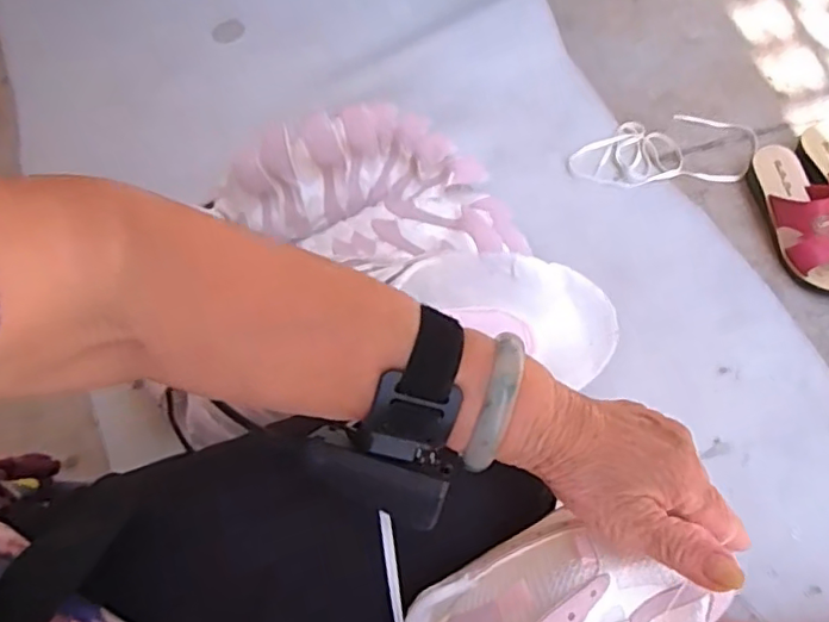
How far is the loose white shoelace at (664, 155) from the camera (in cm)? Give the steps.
Edge pixels: (571, 154), (757, 147)
Real span ~ 26.1 cm
Span in pixels = sqrt((757 - 571)**2 + (154 - 147)**2) = 186 px
Focal length ~ 680 px
Distance = focal length * real span / span in pixels = 680 * 26.1 / 186 = 95.4 cm
